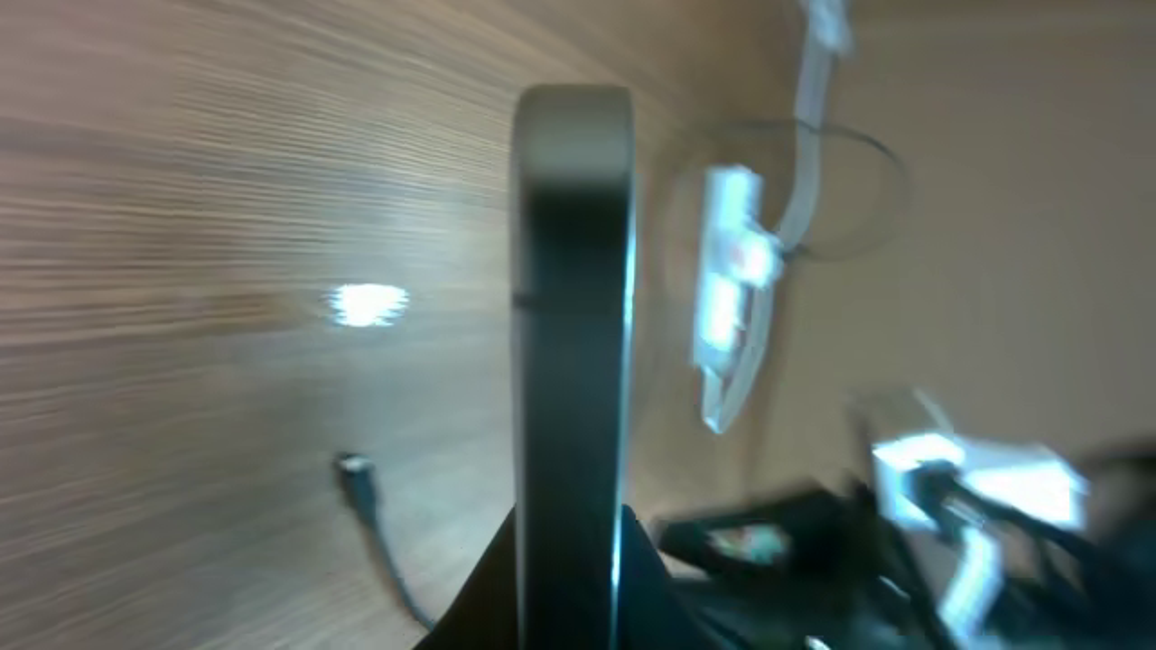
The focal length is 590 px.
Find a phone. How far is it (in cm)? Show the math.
Pixel: (577, 269)
Endpoints: (513, 367), (627, 367)
Span in pixels = 627 - 513 = 114 px
Real span ~ 1.0 cm
Depth = focal length * real span / span in pixels = 590 * 1.0 / 114 = 5.2 cm
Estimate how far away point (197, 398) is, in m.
0.203
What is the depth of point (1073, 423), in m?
0.705
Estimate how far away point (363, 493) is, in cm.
26.7
